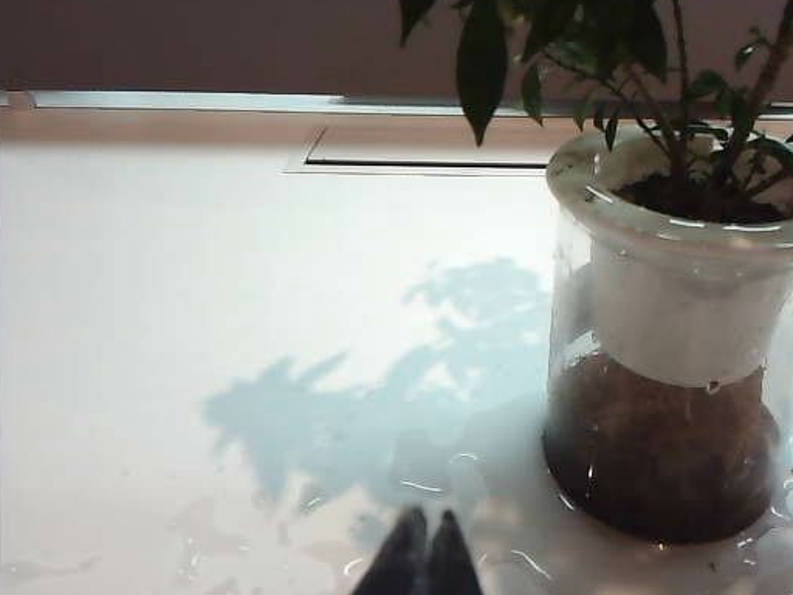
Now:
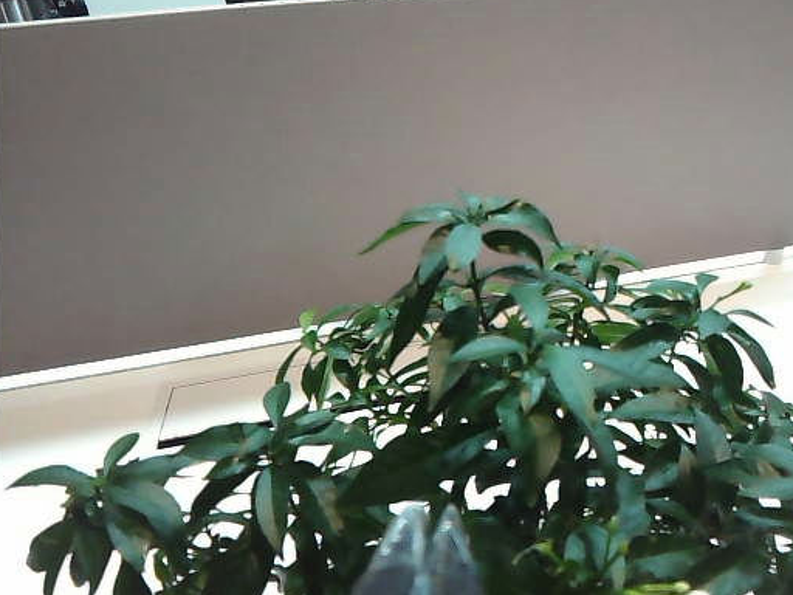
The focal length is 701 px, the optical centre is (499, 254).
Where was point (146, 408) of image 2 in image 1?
[298, 138]
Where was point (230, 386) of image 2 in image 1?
[380, 136]
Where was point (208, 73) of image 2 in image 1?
out of view
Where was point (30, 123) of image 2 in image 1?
out of view
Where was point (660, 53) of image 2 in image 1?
out of view
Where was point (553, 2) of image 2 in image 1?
out of view
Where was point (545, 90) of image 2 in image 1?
out of view
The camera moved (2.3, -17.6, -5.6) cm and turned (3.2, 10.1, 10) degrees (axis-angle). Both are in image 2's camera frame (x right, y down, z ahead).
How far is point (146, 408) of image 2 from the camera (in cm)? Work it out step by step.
Same point in image 1: (298, 138)
Lens distortion: small
With the camera's turn undone = (298, 138) rotated by (-3.2, -10.1, -10) degrees = (143, 221)
Shift in y = 221 - 408 = -187 px
Pixels from centre = 221 - 254 = -33 px
Depth = (focal length * move down - pixels from centre * move ahead) / shift = (701 * (-17.6) - (-33) * (-5.6)) / (-187) = (-12337.6 - 184.8) / (-187) = -12522.4 / (-187) = 67.0 cm
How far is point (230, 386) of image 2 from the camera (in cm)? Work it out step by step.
Same point in image 1: (380, 136)
Lens distortion: small
With the camera's turn undone = (380, 136) rotated by (-3.2, -10.1, -10) degrees = (233, 205)
Shift in y = 205 - 386 = -181 px
Pixels from centre = 205 - 254 = -49 px
Depth = (focal length * move down - pixels from centre * move ahead) / shift = (701 * (-17.6) - (-49) * (-5.6)) / (-181) = (-12337.6 - 274.4) / (-181) = -12612 / (-181) = 69.7 cm
